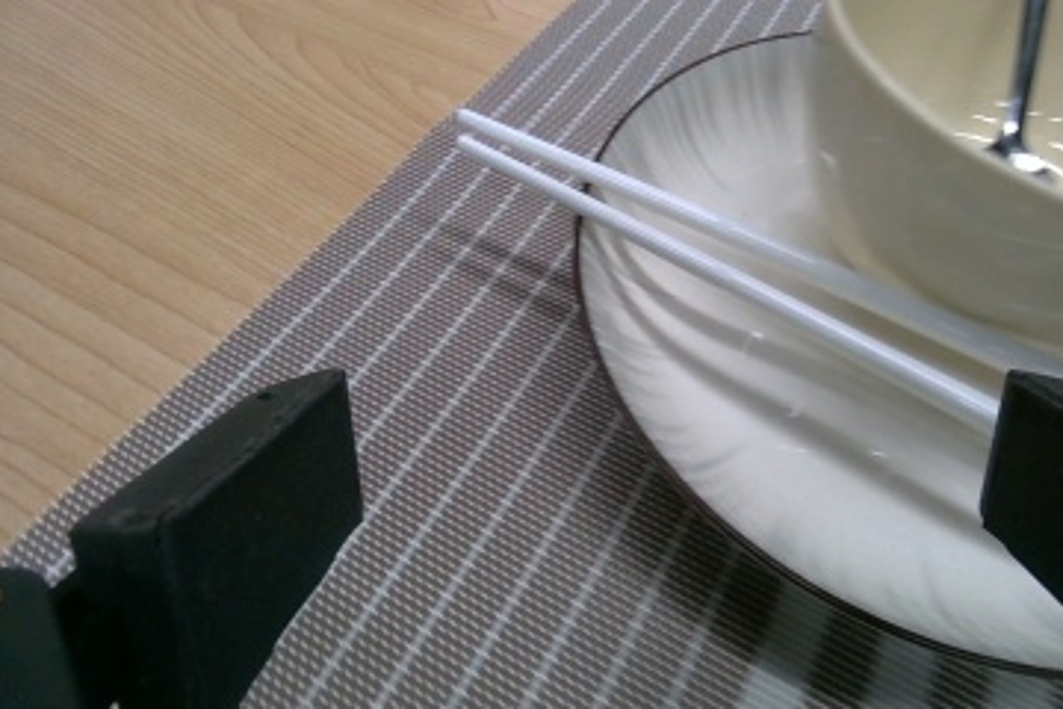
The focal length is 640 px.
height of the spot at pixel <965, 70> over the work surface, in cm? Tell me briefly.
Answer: Its height is 3.4 cm.
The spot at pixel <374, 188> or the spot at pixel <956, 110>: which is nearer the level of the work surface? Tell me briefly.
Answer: The spot at pixel <374, 188> is lower.
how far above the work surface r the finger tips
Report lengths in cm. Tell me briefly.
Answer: I'd estimate 4.7 cm.
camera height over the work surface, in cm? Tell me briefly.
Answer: The camera is at 14.5 cm.
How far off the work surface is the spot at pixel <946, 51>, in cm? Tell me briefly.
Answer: Its height is 3.8 cm.
